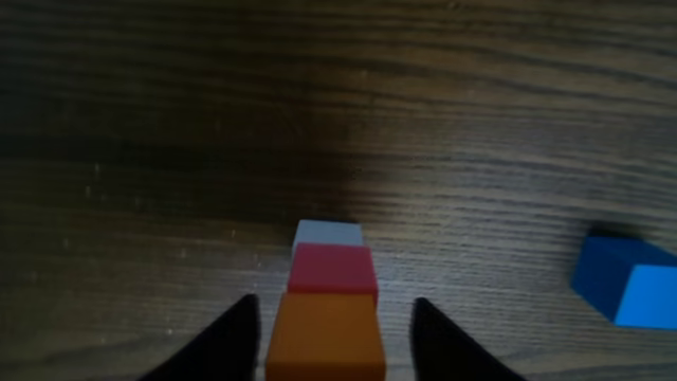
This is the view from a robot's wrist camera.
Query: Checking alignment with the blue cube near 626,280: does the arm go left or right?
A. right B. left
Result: A
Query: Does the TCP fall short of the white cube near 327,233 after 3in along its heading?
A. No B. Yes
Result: A
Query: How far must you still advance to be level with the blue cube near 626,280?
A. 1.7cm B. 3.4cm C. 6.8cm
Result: B
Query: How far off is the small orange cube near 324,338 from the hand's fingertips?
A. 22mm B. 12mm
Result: A
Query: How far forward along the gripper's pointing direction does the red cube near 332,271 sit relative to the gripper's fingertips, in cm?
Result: 0.9cm.
